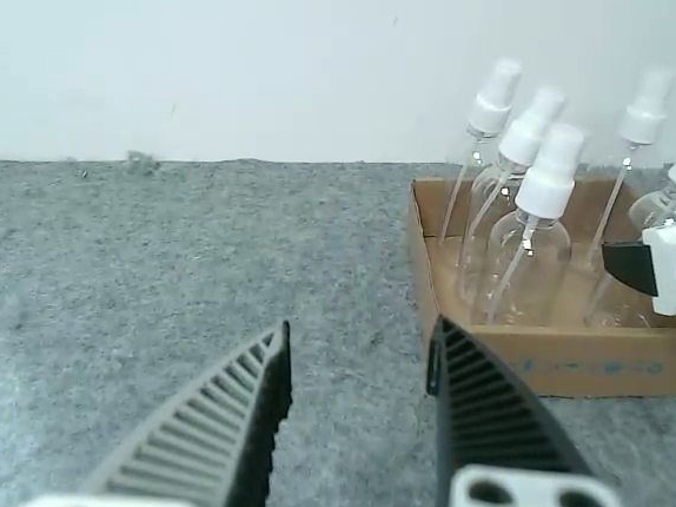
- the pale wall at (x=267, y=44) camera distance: 0.462 m
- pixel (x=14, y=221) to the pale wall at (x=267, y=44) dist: 0.266 m
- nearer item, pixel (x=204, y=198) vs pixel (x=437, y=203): Pixel (x=437, y=203)
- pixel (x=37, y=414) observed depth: 0.309 m
